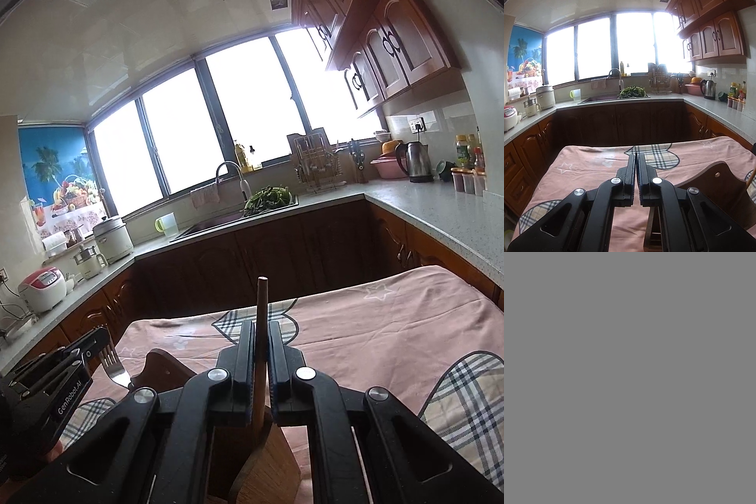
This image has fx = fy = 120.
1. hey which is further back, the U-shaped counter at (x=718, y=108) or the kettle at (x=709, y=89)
The kettle
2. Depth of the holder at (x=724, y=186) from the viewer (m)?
0.094m
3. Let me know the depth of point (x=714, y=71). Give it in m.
1.170m
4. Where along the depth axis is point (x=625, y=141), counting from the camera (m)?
1.355m
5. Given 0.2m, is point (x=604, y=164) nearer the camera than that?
No
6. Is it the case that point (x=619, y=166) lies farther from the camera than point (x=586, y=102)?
No
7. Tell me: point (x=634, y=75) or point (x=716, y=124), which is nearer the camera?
Point (x=716, y=124)
